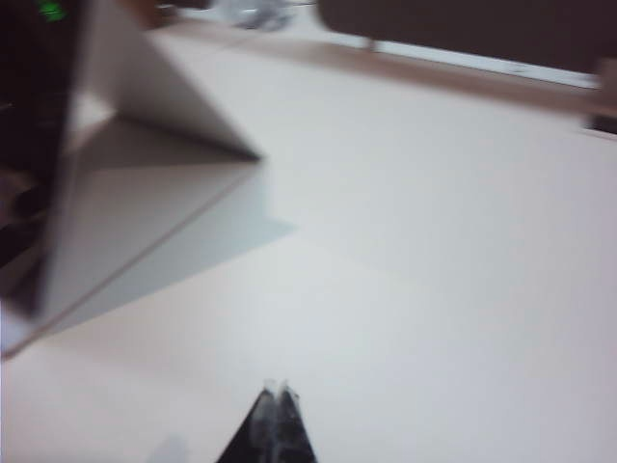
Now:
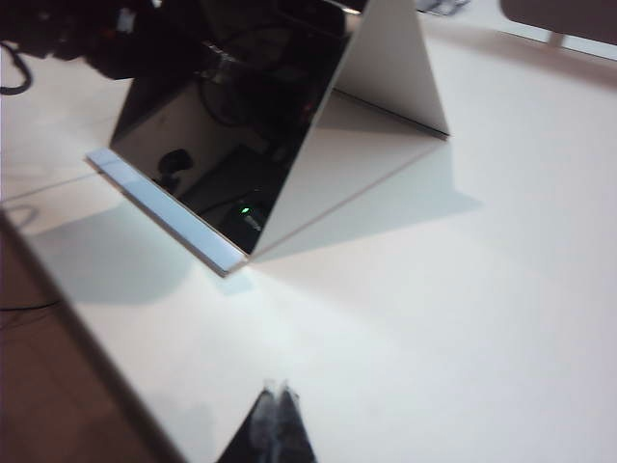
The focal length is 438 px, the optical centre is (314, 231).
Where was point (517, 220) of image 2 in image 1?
[331, 225]
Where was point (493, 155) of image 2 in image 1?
[312, 165]
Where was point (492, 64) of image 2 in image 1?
[314, 75]
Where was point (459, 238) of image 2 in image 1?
[277, 253]
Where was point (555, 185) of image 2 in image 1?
[366, 186]
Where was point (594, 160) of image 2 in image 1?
[400, 157]
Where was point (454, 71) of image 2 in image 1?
[279, 87]
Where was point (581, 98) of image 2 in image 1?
[392, 100]
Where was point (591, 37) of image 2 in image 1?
[399, 40]
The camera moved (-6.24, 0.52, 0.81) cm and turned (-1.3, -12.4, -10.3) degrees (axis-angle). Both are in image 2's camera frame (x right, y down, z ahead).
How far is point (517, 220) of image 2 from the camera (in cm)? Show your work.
In image 1: (331, 225)
Lens distortion: small
Corrected for the turn = (331, 225) rotated by (1.3, 12.4, 10.3) degrees = (430, 227)
Disparity in x = 430 - 517 = -87 px
Pixels from centre = 430 - 314 = 116 px
Depth = (focal length * move right - pixels from centre * move ahead) / disparity = (438 * (-6.24) - 116 * 0.81) / (-87) = (-2733.12 - 93.96) / (-87) = -2827.08 / (-87) = 32.5 cm
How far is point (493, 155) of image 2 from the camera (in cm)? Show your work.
In image 1: (312, 165)
Lens distortion: small
Corrected for the turn = (312, 165) rotated by (1.3, 12.4, 10.3) degrees = (421, 162)
Disparity in x = 421 - 493 = -72 px
Pixels from centre = 421 - 314 = 107 px
Depth = (focal length * move right - pixels from centre * move ahead) / disparity = (438 * (-6.24) - 107 * 0.81) / (-72) = (-2733.12 - 86.67) / (-72) = -2819.79 / (-72) = 39.2 cm
